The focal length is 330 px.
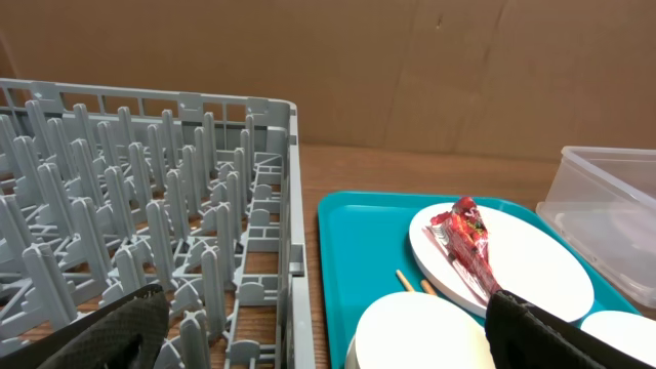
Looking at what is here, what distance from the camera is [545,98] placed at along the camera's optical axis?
1.993 feet

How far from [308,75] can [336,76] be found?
0.156 ft

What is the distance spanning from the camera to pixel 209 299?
233 mm

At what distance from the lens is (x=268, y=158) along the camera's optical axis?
500 millimetres

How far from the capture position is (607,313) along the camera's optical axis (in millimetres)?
267

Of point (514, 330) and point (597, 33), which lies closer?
point (514, 330)

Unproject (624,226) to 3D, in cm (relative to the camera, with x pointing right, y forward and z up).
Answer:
(33.2, 37.0, -4.5)

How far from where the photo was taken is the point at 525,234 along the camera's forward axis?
40.5 cm

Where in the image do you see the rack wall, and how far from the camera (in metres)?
[292,205], 0.257 metres

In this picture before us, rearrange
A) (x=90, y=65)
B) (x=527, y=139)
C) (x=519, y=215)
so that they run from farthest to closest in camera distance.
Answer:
(x=527, y=139) → (x=90, y=65) → (x=519, y=215)

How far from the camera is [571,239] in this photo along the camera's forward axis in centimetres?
42.4

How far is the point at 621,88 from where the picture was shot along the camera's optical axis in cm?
61.0

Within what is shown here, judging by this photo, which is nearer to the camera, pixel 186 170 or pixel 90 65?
pixel 186 170

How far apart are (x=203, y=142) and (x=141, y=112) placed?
0.382 feet

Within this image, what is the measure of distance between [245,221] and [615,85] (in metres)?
0.697

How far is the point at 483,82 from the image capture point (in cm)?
58.0

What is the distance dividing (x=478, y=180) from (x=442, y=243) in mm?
234

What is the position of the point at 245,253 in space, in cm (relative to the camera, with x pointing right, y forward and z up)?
(-8.2, 32.6, -6.6)
